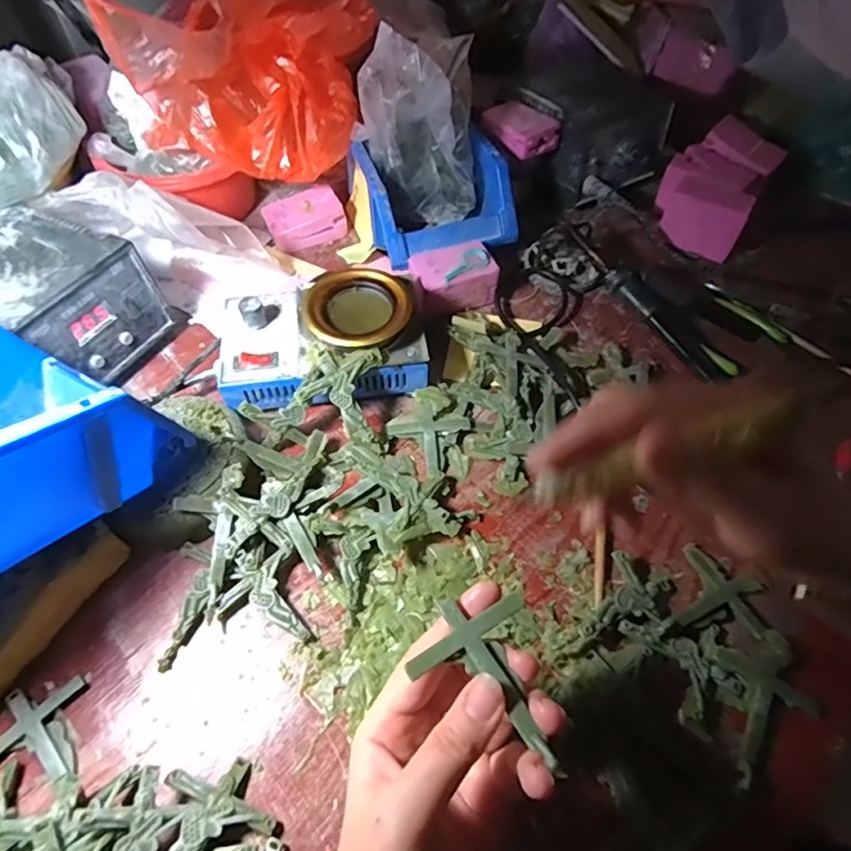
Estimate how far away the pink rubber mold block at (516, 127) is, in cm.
53.0
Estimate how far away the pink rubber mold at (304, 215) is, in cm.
53.5
